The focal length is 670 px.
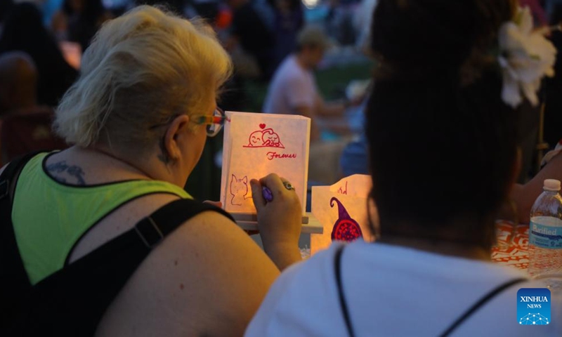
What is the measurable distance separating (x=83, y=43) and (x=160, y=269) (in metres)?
5.82

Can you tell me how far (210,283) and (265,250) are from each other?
10.3 inches

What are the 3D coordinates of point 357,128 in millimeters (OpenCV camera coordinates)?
(596, -310, 5262)

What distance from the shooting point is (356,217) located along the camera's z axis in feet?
5.35

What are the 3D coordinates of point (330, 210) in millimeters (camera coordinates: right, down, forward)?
(123, 104, 1679)

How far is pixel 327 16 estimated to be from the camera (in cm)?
1438

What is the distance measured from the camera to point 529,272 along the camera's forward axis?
1766 millimetres

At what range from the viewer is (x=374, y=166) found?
39.0 inches

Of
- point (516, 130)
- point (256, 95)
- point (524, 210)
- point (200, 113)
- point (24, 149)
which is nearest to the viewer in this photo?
point (516, 130)

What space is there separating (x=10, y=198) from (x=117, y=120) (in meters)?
0.29

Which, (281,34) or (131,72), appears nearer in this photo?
(131,72)

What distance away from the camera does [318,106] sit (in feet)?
18.6

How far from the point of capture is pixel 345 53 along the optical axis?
44.0ft

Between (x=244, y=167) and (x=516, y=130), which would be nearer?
(x=516, y=130)

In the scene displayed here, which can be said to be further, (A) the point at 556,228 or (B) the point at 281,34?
(B) the point at 281,34

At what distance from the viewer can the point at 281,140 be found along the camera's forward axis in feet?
5.43

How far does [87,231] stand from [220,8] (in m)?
9.09

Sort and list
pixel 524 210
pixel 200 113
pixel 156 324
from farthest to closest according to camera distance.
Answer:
pixel 524 210
pixel 200 113
pixel 156 324

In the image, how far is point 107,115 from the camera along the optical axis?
1403 mm

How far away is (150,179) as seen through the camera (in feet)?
4.59

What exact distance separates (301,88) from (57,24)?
4174 millimetres

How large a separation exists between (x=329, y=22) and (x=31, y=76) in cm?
1099

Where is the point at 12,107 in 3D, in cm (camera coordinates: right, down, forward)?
(-160, -36, 402)
